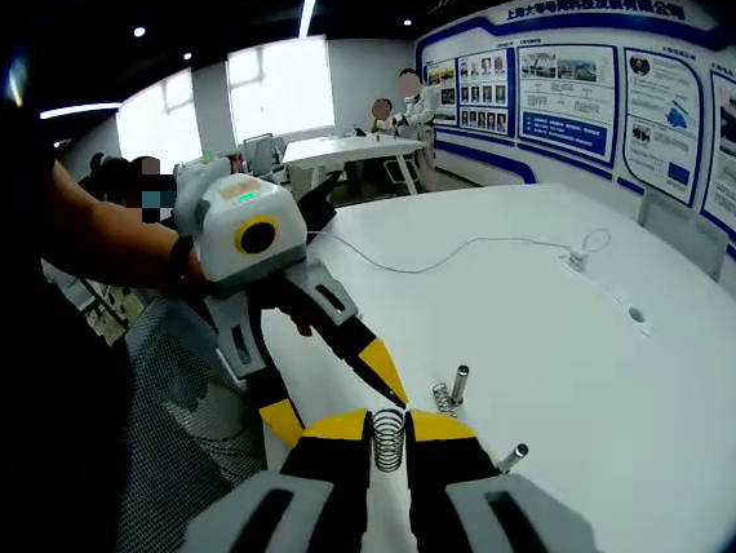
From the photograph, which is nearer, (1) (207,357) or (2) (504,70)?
(1) (207,357)

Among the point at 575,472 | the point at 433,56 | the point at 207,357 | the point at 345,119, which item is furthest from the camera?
the point at 345,119

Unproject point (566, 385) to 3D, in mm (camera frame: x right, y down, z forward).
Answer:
(234, 130, 242)

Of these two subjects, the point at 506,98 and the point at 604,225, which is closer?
the point at 604,225

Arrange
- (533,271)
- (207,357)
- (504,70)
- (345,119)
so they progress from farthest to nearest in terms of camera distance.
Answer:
(345,119) → (504,70) → (533,271) → (207,357)

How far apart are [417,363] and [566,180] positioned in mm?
2544

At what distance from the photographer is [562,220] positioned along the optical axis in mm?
622

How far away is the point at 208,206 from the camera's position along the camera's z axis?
0.457 feet

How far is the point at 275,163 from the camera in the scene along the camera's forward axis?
303.6cm

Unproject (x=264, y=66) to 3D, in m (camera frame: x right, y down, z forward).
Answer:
(-1.723, -3.313, 3.134)

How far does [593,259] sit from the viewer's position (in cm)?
45.3

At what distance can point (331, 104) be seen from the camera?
12.453ft

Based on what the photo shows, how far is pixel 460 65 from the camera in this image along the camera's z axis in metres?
2.680

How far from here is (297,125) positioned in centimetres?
385.8

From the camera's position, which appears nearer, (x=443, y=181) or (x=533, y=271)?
(x=533, y=271)

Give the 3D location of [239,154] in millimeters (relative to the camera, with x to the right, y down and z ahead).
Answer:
(-2089, -1949, 3717)

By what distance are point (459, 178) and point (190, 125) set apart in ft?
14.667

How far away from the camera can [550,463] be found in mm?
175

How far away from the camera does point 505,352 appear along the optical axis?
305 millimetres

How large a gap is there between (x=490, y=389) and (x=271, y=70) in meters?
4.805

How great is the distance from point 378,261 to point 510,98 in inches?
114.12

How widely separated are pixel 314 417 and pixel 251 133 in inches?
182.72

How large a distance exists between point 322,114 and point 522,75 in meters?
3.099
